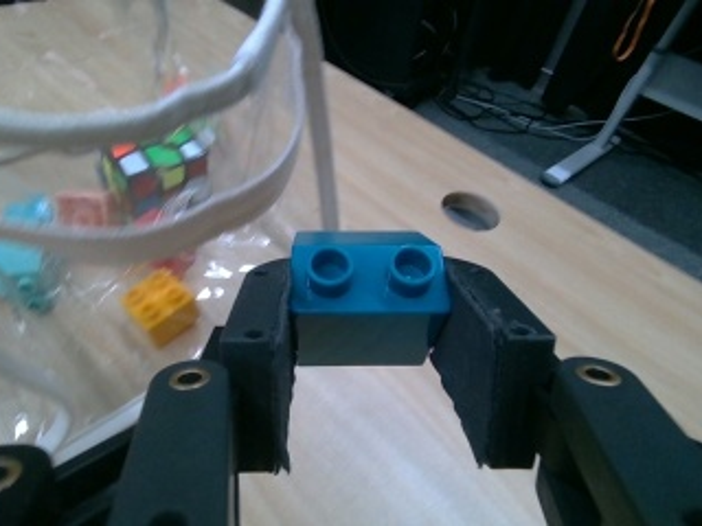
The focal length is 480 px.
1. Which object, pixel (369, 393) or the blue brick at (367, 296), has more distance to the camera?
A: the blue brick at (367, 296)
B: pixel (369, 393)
B: pixel (369, 393)
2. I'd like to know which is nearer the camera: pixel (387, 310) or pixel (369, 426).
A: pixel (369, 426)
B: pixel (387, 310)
B: pixel (387, 310)
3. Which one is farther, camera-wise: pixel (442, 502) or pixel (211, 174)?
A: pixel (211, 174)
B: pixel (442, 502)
A: pixel (211, 174)
